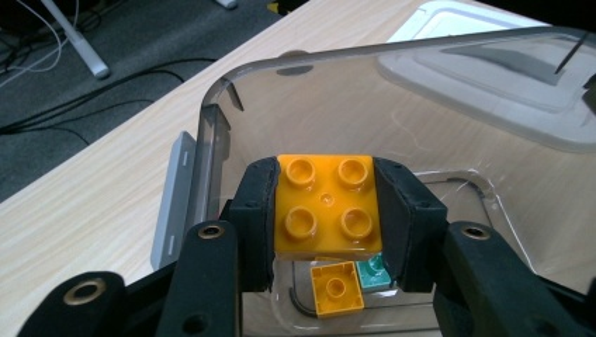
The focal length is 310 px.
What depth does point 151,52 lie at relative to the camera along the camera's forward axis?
1.52 meters

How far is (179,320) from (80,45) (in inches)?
76.25

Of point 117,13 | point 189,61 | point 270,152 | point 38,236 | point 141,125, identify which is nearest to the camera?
point 270,152

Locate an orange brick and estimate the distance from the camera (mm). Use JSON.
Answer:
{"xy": [326, 204], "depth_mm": 101}

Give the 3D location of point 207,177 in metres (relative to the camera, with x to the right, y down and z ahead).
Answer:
(-0.045, 0.004, 0.152)

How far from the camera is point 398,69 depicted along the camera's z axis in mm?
196

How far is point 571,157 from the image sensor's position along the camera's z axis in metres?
0.28

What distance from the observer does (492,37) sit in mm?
183

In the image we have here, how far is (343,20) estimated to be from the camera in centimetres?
42.8

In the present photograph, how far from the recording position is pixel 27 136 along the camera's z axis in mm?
1273

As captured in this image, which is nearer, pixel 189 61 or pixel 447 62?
pixel 447 62

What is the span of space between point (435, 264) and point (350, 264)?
15.0 centimetres

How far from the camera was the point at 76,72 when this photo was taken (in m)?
1.49

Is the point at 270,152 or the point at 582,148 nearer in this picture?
the point at 270,152

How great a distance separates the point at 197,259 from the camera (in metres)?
0.06

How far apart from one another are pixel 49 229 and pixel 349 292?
0.29 metres

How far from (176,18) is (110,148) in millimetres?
1620

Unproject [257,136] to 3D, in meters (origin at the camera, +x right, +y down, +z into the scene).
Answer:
(-0.029, -0.023, 0.221)
